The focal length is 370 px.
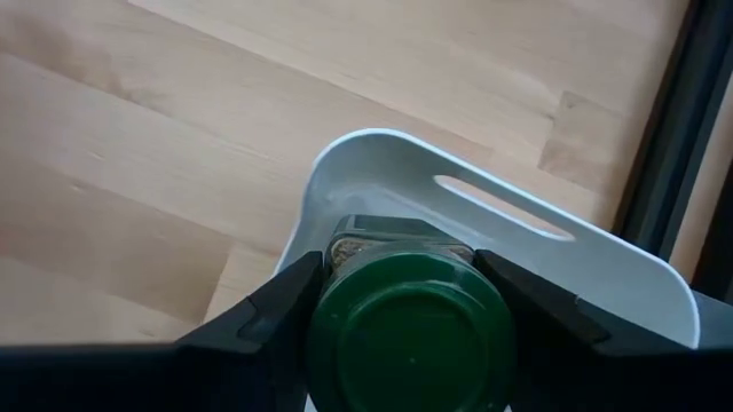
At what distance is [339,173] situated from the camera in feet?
0.628

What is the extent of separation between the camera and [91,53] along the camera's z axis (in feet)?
0.617

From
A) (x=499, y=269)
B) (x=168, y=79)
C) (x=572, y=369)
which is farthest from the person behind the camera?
(x=168, y=79)

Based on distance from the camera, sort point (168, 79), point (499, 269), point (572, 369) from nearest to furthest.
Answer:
1. point (572, 369)
2. point (499, 269)
3. point (168, 79)

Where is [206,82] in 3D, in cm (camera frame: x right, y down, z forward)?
(-8.2, -6.2, 19.2)

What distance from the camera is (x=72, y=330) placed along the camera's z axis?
0.601ft

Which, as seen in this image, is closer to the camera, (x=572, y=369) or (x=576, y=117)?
(x=572, y=369)

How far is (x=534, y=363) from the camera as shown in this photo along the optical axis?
76 mm

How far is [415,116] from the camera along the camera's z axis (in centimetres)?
19.9

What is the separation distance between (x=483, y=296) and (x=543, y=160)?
156 mm

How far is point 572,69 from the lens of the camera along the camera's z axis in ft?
0.674

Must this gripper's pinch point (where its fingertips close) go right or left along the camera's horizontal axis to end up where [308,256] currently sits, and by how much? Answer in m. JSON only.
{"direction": "left", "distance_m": 0.025}

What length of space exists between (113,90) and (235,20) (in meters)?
0.072

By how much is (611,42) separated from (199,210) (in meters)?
0.243

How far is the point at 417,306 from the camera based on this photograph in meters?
0.069

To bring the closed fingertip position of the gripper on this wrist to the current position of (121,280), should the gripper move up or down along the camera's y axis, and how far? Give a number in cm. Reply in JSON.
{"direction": "down", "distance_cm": 2.1}

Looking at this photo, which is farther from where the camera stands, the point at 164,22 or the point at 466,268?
the point at 164,22

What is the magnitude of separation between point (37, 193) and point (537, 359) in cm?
23.0

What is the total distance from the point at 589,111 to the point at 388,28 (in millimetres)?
120

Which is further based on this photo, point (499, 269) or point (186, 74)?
point (186, 74)

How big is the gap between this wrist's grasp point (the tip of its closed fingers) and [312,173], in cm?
9.6

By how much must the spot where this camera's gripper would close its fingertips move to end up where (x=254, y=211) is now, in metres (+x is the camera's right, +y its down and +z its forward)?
(-0.067, -0.014, 0.082)

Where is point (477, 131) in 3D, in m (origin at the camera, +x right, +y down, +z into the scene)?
(0.061, -0.039, 0.201)

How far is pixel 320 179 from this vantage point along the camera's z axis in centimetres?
19.2

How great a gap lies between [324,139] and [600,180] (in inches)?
6.05

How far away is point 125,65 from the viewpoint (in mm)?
189

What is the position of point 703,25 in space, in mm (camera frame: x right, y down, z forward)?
(184, -96, 200)
